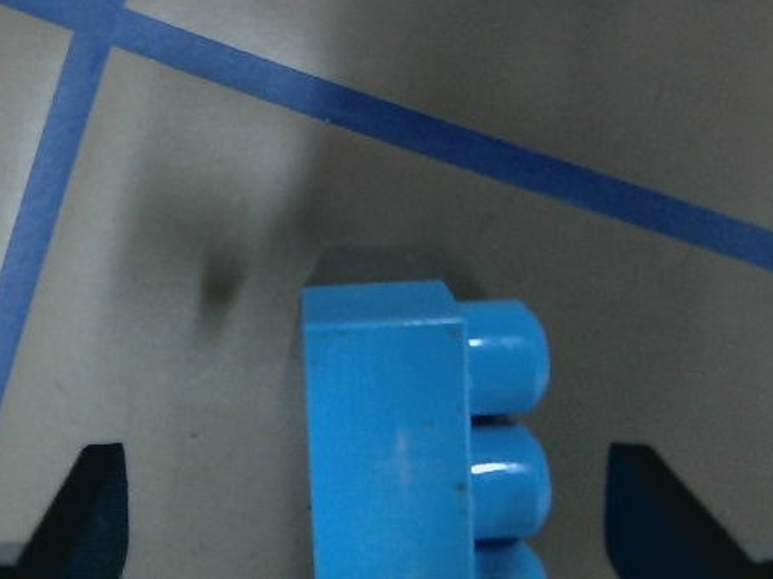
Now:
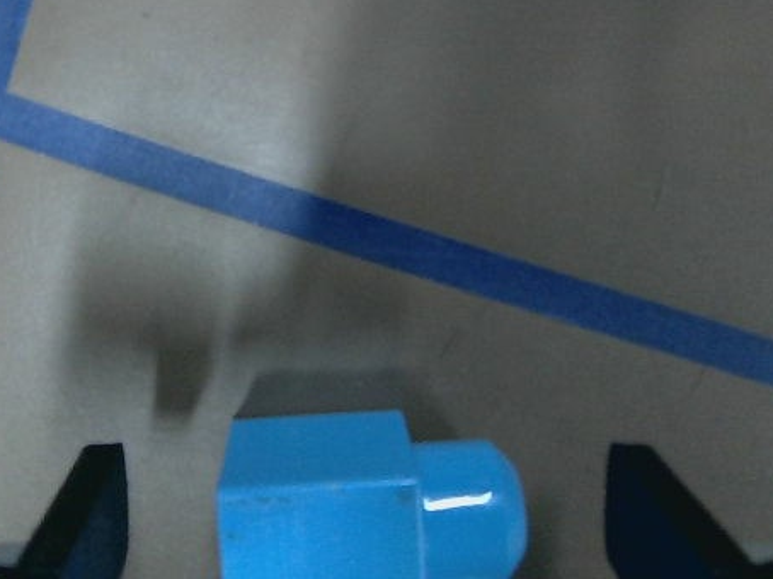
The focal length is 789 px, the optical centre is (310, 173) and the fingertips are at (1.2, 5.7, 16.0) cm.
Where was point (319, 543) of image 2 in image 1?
[385, 371]
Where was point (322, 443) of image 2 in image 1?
[383, 299]
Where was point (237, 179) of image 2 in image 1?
[313, 83]
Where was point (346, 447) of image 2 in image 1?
[403, 301]
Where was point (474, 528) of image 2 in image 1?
[507, 363]
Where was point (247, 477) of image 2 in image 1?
[326, 319]
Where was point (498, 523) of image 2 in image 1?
[526, 360]
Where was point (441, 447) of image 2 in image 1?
[479, 303]
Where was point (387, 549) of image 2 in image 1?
[439, 376]
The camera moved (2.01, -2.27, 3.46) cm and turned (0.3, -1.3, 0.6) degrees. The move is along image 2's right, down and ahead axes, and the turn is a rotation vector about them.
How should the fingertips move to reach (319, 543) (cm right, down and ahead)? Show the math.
Same point in image 1: (385, 371)
Lens distortion: small
Corrected for the turn = (385, 371) rotated by (-0.3, 1.3, -0.6) degrees = (405, 375)
Shift in y = 375 - 543 = -168 px
Pixels from centre = 375 - 173 = 202 px
Depth = (focal length * move down - pixels from centre * move ahead) / shift = (789 * (-2.27) - 202 * 3.46) / (-168) = (-1791.03 - 698.92) / (-168) = -2489.95 / (-168) = 14.8 cm
Right of the camera = (x - centre x) * depth / focal length = (319 - 310) * 14.8 / 789 = 0.2 cm
Down from the camera = (y - centre y) * depth / focal length = (543 - 173) * 14.8 / 789 = 6.9 cm
Offset = (right, down, depth) - fingertips = (0.2, 6.9, 14.8) - (1.2, 5.7, 16.0) = (-1.0, 1.2, -1.2) cm
Is that point where the fingertips would close? maybe
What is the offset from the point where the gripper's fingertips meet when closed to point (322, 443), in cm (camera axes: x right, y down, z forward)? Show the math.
Same point in image 1: (383, 299)
Lens distortion: small
Corrected for the turn = (383, 299) rotated by (-0.3, 1.3, -0.6) degrees = (403, 303)
Shift in y = 303 - 443 = -140 px
Pixels from centre = 303 - 173 = 130 px
Depth = (focal length * move down - pixels from centre * move ahead) / shift = (789 * (-2.27) - 130 * 3.46) / (-140) = (-1791.03 - 449.8) / (-140) = -2240.83 / (-140) = 16.0 cm
Right of the camera = (x - centre x) * depth / focal length = (322 - 310) * 16.0 / 789 = 0.2 cm
Down from the camera = (y - centre y) * depth / focal length = (443 - 173) * 16.0 / 789 = 5.5 cm
Offset = (right, down, depth) - fingertips = (0.2, 5.5, 16.0) - (1.2, 5.7, 16.0) = (-1.0, -0.2, 0.0) cm
Is that point where the fingertips would close? yes
